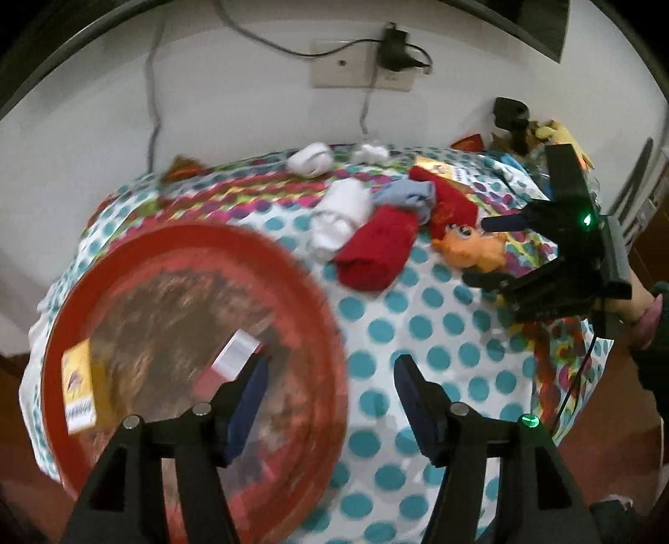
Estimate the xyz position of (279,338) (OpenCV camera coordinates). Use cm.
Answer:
(-4.3, 4.2, 21.0)

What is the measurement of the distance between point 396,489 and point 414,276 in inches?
7.84

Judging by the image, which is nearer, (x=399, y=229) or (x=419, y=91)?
(x=399, y=229)

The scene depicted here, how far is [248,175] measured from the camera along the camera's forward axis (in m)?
0.344

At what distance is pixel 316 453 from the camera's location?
15.5cm

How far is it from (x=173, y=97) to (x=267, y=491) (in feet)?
1.568

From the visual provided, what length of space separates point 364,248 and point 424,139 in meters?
0.370

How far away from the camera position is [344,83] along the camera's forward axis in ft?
0.989

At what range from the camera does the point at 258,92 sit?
0.944 ft

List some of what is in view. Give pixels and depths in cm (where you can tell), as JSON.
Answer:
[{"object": "yellow box", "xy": [80, 385]}, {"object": "dark red box", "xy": [226, 364], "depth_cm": 16.6}]

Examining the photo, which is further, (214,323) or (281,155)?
(281,155)

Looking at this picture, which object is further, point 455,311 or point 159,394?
point 455,311

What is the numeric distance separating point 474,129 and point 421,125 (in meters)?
0.142

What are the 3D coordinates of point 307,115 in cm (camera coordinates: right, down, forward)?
(-3.6, -27.7, 34.2)

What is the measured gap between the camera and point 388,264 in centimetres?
20.2

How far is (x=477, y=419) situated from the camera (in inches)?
2.48

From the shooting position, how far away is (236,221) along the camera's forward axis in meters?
0.288

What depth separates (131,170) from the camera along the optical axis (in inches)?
12.12
